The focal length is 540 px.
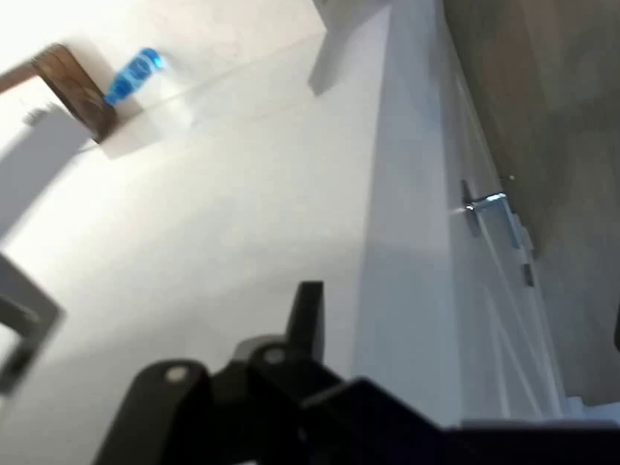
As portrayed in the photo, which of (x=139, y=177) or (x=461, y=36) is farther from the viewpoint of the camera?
(x=461, y=36)

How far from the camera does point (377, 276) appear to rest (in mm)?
356

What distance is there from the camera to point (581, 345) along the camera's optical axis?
2.496m

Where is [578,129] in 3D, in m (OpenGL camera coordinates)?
(0.932, 0.359, -1.809)

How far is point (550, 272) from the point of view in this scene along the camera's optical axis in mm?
2236

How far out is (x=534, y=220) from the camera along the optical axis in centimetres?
207.8

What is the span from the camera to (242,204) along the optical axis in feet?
1.616

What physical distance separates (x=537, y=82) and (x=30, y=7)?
1482 millimetres

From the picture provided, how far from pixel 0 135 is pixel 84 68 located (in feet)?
0.492

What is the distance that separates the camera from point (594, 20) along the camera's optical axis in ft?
5.170

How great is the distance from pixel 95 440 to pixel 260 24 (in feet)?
1.820

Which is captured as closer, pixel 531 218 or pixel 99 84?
pixel 99 84

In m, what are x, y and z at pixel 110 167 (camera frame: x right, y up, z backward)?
(-0.255, 0.084, -0.736)

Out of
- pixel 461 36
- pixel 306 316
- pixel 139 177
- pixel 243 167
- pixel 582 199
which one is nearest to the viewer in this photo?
pixel 306 316

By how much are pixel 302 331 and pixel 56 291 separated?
0.487 meters

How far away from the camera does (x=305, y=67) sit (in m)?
0.665

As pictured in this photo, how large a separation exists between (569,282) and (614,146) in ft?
2.216

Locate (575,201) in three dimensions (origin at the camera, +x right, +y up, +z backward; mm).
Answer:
(1014, 120, -1993)

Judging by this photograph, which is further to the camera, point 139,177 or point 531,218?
point 531,218

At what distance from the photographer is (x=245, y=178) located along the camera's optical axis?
52.9 centimetres

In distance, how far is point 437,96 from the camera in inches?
32.33

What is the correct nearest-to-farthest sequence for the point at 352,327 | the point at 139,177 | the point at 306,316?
the point at 306,316 → the point at 352,327 → the point at 139,177

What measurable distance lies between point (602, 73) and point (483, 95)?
1.237 feet
